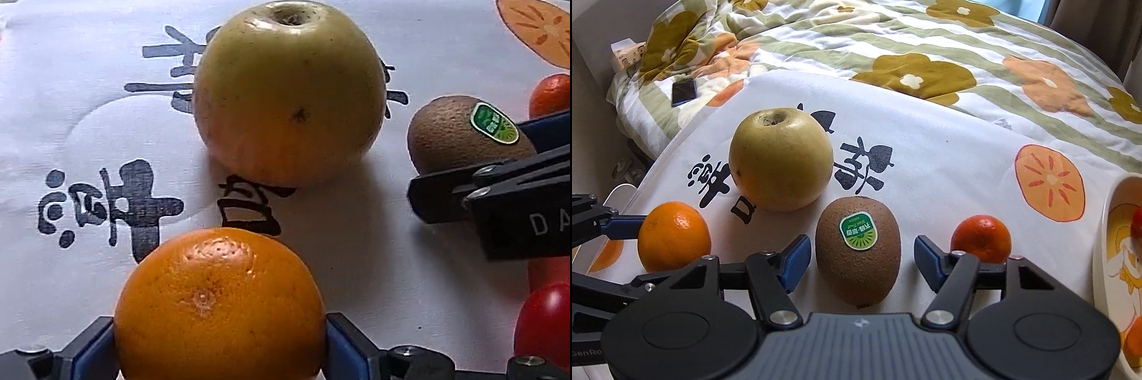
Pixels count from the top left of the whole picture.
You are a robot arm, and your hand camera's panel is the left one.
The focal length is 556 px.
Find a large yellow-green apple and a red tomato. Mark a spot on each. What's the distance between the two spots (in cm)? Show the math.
Large yellow-green apple: at (289, 92), depth: about 17.9 cm
Red tomato: at (554, 325), depth: about 16.2 cm
Offset across the image: about 12.0 cm
Depth offset = 17.9 - 16.2 = 1.7 cm
Distance = sqrt(offset across the image^2 + depth offset^2) = sqrt(12.0^2 + 1.7^2) = 12.1 cm
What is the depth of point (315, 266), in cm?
19.8
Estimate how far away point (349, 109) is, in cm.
19.0
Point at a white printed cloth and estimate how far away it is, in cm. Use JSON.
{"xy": [98, 102], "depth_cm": 24.0}
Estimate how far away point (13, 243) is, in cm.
19.4
